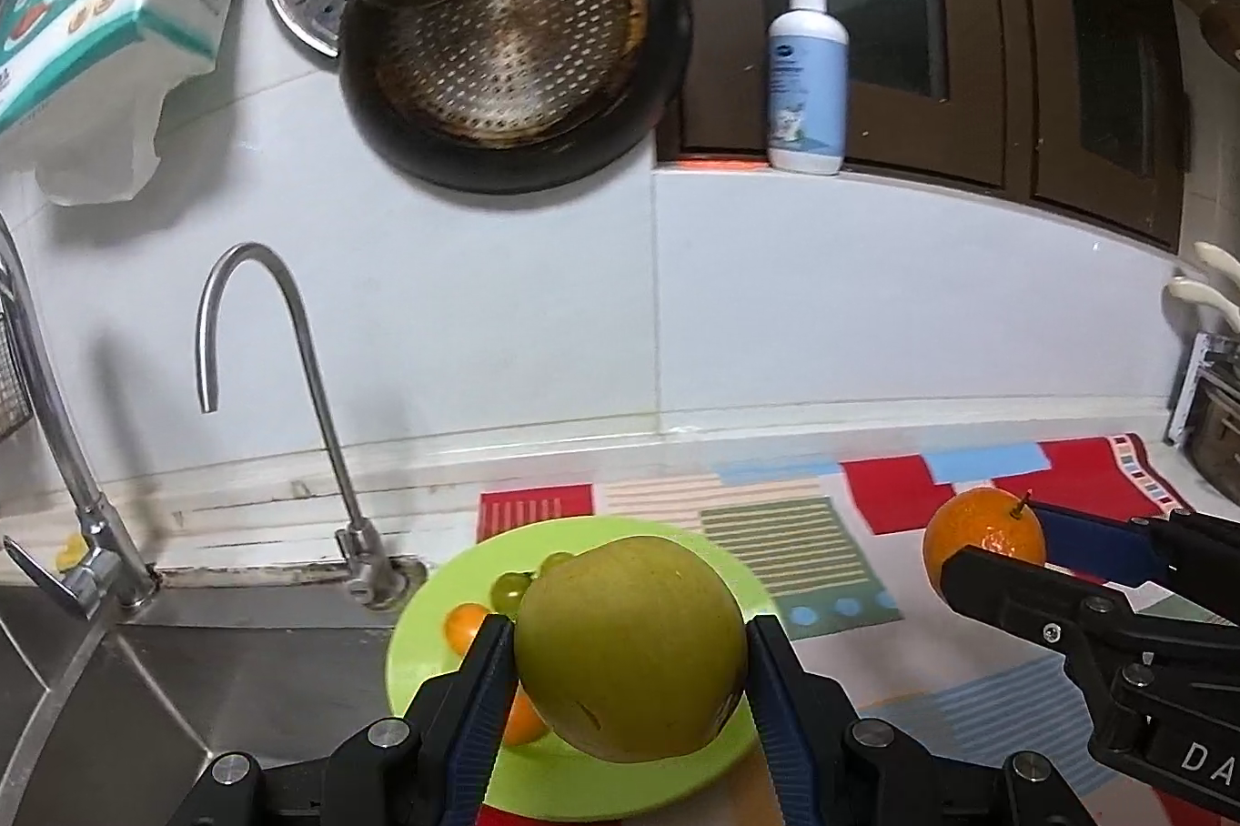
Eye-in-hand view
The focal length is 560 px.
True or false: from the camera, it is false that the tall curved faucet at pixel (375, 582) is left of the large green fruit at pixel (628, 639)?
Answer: false
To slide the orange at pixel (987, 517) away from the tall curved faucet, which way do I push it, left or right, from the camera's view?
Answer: right
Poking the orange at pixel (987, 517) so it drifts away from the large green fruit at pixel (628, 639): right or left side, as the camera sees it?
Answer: left
